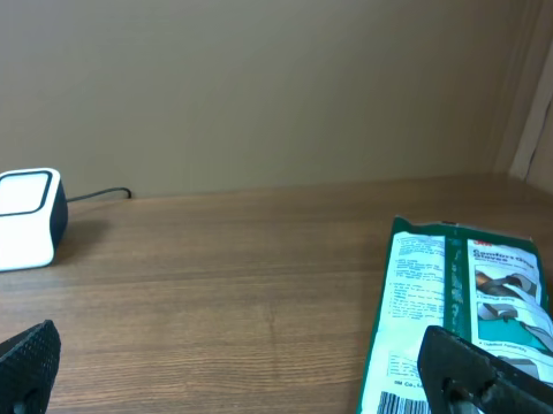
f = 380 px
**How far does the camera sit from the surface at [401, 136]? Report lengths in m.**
0.641 m

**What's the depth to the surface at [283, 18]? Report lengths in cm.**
52.6 cm

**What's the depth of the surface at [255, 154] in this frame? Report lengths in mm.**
609 mm

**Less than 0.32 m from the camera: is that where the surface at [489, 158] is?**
no

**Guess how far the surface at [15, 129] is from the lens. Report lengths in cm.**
52.2 cm

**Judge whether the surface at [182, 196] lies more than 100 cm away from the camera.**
no

